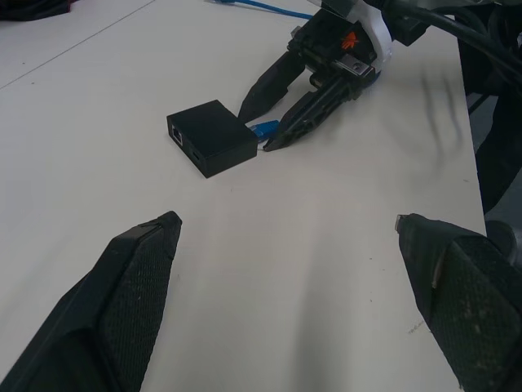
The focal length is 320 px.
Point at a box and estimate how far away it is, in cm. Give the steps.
Location: (212, 139)
Opposite edges: (182, 149), (241, 122)
Size in the image = √((241 − 182)² + (149 − 122)²) = 65 px
Physical size ≈ 4.9 cm
Distance from the camera = focal length × physical size ÷ size in the image = 320 × 4.9 ÷ 65 = 24.1 cm
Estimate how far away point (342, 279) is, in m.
0.19
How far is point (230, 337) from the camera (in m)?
0.16
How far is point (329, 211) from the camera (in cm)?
22.1
